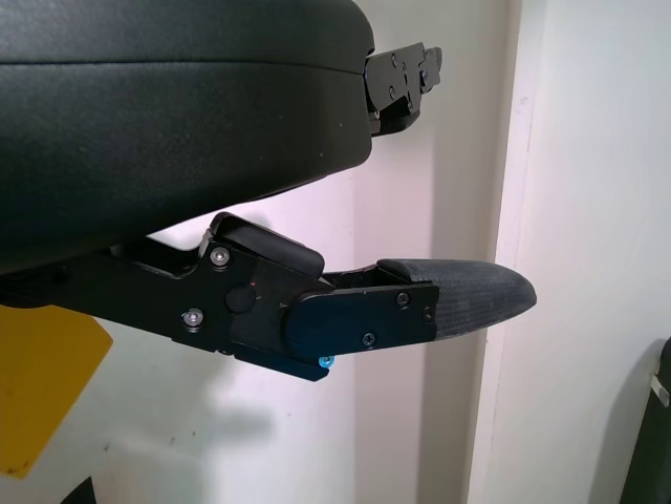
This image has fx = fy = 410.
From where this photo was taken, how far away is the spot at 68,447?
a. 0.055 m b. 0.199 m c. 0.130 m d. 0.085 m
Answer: b
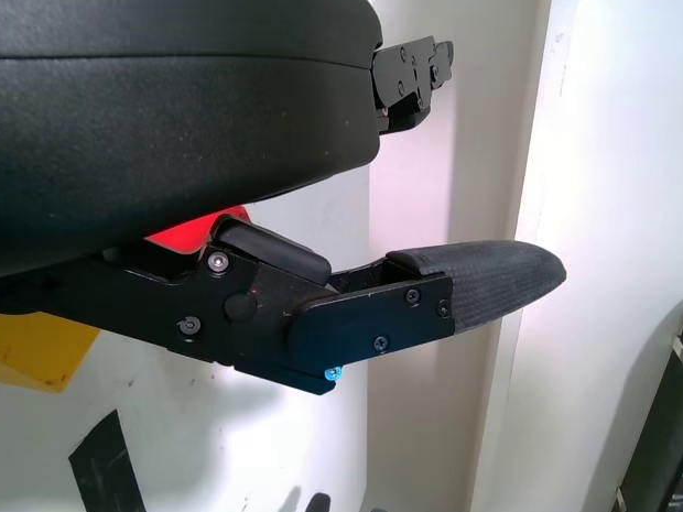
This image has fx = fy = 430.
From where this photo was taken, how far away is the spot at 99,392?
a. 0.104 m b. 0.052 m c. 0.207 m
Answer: c
